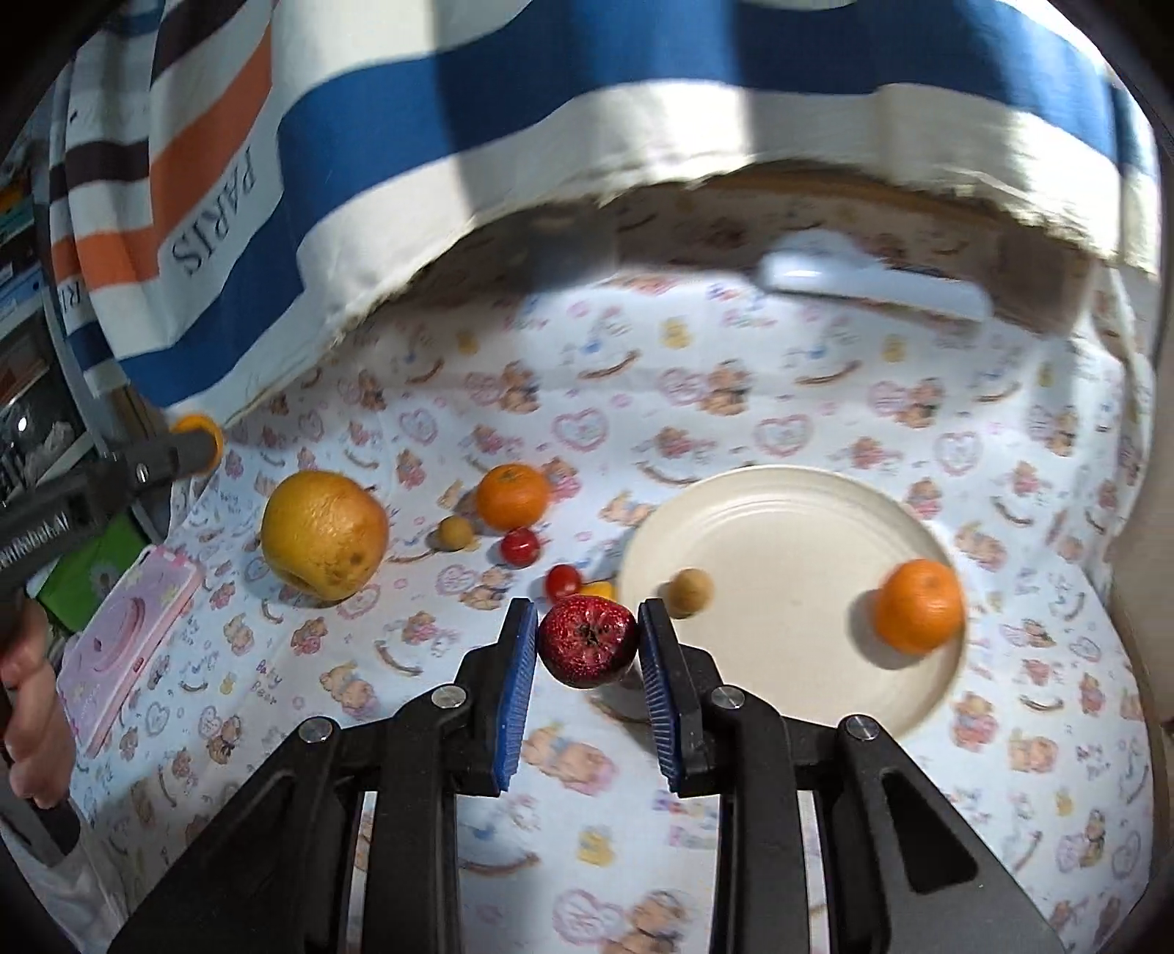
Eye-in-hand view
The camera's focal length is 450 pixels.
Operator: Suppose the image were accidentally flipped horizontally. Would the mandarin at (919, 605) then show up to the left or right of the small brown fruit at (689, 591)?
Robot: left
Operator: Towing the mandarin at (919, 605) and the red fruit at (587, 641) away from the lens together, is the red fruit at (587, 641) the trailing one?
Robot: yes
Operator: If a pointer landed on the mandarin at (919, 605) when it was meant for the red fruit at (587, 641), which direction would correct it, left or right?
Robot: left
